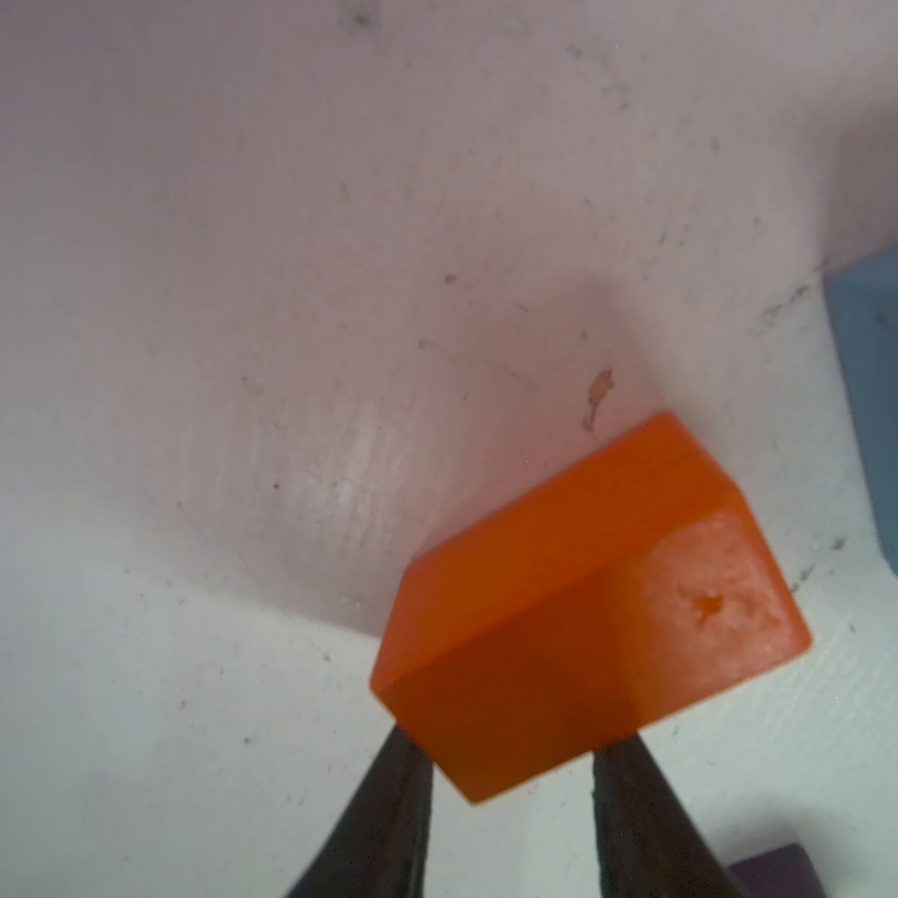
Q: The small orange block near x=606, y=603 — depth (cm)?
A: 7.2 cm
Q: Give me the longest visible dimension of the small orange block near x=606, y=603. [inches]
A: 2.4 in
